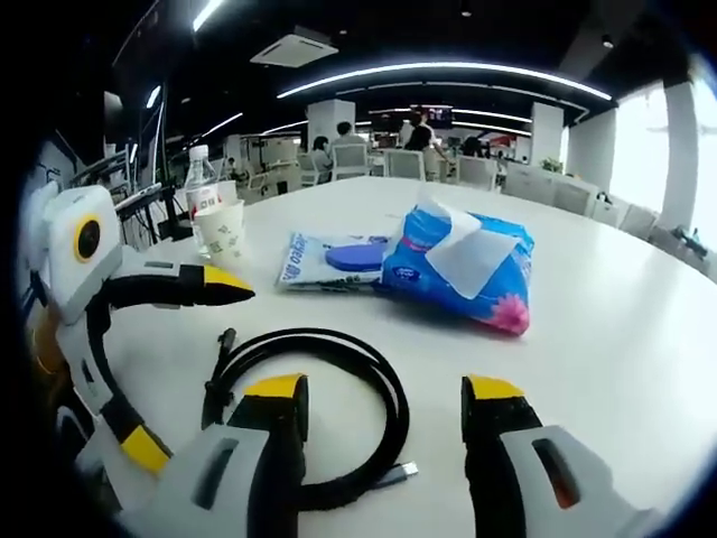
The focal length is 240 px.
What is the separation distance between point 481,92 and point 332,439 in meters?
5.25

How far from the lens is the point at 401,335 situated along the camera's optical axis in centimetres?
18.4

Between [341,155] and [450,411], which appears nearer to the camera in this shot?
[450,411]

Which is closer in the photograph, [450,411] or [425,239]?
[450,411]

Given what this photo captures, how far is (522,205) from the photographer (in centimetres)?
67.1

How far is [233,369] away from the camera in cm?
13.7

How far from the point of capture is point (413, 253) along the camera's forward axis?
0.631ft

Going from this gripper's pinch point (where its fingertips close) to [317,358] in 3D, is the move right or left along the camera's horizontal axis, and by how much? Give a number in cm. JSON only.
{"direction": "left", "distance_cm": 5.4}

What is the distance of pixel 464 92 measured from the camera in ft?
11.19

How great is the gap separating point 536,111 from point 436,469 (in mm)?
5174

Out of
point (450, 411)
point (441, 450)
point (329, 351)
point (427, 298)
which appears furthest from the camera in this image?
point (427, 298)

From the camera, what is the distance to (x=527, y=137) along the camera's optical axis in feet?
11.34

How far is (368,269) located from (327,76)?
4525 millimetres

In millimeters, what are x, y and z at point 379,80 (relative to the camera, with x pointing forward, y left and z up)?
(3332, -55, 3552)

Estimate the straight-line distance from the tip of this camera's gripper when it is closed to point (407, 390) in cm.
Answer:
2.6

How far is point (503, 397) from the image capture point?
0.08 meters

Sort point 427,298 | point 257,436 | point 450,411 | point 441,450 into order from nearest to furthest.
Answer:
point 257,436 → point 441,450 → point 450,411 → point 427,298

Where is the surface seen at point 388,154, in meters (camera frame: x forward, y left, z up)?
(2.361, -0.131, 1.285)

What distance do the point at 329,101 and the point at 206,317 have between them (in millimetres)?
4982

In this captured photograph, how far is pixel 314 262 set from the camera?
0.890 ft

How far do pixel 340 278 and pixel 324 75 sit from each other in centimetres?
455.1

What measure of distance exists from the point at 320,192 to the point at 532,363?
0.73m

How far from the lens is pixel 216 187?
27.7cm

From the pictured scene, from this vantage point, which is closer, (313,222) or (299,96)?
(313,222)

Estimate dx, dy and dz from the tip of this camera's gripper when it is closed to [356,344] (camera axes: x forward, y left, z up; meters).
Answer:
(0.034, 0.025, 0.004)

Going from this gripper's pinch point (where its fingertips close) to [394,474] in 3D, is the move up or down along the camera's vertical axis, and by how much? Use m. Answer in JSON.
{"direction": "down", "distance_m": 0.047}

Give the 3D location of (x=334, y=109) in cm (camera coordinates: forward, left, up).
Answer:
(378.1, 81.3, 316.9)
